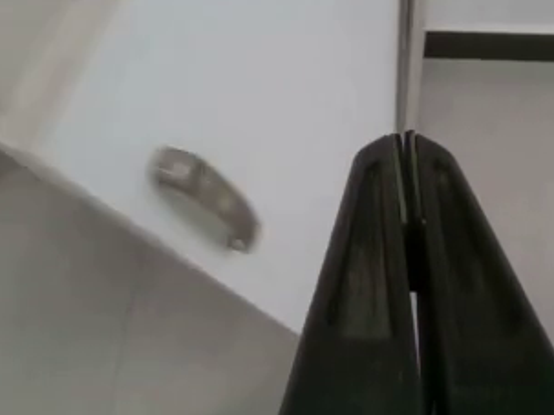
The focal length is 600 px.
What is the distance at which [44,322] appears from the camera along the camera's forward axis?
100.7 centimetres

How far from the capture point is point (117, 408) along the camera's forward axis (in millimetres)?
938

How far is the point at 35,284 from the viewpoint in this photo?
3.388 feet

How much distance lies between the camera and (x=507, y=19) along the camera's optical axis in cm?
87.8

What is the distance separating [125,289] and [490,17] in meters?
0.719

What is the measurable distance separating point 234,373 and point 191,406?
7.7 cm

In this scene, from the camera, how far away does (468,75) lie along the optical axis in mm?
965

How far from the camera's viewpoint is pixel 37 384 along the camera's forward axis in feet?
3.201

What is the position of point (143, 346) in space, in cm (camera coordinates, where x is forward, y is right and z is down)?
(96.2, -20.0, 21.3)

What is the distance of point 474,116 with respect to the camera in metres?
0.944

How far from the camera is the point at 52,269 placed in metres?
1.036

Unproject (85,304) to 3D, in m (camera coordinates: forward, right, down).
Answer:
(1.005, -0.299, 0.153)

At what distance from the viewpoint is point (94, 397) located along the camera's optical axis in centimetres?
95.1

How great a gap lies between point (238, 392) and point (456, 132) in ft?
1.725

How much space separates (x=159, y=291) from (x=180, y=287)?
0.033m

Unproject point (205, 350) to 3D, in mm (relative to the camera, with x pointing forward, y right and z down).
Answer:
(940, -104, 216)

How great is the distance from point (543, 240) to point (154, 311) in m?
0.613
